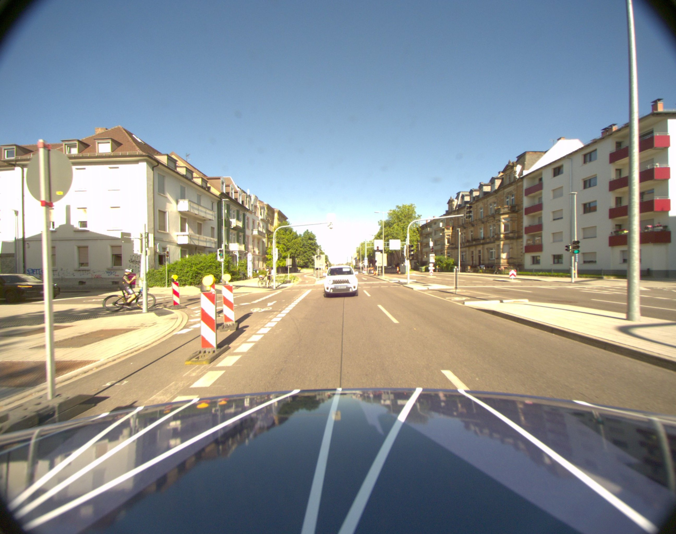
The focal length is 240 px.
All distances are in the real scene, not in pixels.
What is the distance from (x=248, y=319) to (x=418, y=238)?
65.6 m

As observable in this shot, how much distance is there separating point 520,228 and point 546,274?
405 inches

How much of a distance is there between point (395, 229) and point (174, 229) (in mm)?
55167

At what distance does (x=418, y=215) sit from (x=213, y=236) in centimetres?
5510

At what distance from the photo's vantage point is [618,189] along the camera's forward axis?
22792 mm

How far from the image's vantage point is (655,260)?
20851 mm

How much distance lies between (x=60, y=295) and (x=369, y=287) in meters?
20.1

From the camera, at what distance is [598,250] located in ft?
81.8

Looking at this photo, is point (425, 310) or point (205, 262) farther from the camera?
point (205, 262)

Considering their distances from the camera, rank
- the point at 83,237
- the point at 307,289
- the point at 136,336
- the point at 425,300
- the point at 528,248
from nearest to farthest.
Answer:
the point at 136,336 < the point at 425,300 < the point at 307,289 < the point at 83,237 < the point at 528,248

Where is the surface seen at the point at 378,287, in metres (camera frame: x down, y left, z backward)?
(1.40, -3.12, -18.91)

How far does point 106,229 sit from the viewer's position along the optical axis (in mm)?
21136

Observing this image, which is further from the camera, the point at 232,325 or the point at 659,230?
the point at 659,230

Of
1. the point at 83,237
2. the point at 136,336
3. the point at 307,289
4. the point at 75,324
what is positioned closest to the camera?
the point at 136,336

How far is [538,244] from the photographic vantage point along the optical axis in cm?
3244

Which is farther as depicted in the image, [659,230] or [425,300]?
[659,230]

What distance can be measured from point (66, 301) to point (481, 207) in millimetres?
55537

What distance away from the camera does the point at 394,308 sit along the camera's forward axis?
948 cm

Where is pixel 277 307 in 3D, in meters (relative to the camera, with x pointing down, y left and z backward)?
(1.72, 2.80, -10.76)

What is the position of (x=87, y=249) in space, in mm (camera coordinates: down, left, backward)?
(-1777, 22849, -21507)

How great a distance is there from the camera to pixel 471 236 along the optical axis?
161 ft

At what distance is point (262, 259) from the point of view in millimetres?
52347

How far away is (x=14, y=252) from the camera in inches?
860
